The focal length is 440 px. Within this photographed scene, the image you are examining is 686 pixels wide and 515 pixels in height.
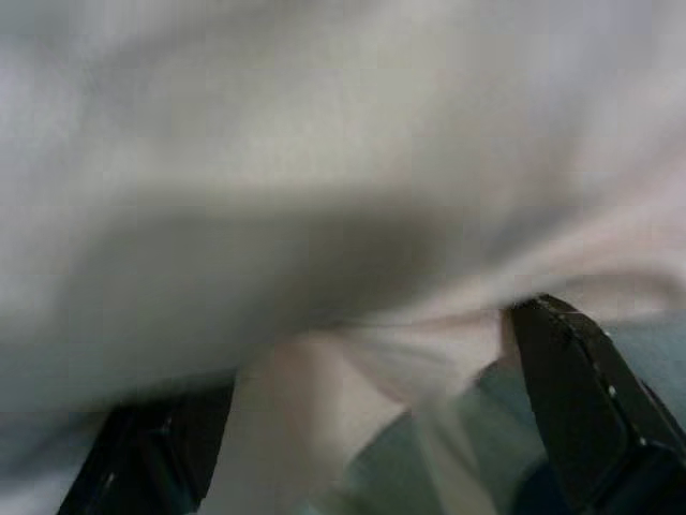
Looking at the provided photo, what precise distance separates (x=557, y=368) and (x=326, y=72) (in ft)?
0.217

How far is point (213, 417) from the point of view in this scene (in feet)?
0.278

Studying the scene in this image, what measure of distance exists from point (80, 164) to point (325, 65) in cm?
3.7

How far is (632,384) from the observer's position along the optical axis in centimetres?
7.0

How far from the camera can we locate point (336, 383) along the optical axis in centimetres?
9.6

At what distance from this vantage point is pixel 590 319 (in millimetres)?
81

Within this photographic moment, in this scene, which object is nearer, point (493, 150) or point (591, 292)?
point (493, 150)

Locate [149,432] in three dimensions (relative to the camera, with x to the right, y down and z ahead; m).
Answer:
(-0.030, 0.027, 0.065)

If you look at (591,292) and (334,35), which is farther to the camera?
(591,292)

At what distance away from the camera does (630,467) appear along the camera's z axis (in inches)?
2.55

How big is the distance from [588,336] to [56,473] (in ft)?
0.318

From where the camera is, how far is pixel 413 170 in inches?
2.52

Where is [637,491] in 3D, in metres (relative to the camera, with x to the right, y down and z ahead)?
(0.043, 0.035, 0.065)

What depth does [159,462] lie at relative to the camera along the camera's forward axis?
0.224 ft

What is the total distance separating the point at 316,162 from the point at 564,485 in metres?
0.070

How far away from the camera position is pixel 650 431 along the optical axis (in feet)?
0.208

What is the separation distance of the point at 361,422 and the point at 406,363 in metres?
0.020

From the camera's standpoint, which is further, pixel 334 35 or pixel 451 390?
pixel 451 390

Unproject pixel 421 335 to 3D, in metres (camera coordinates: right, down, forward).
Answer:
(0.016, 0.017, 0.094)

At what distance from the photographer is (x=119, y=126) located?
0.201 ft
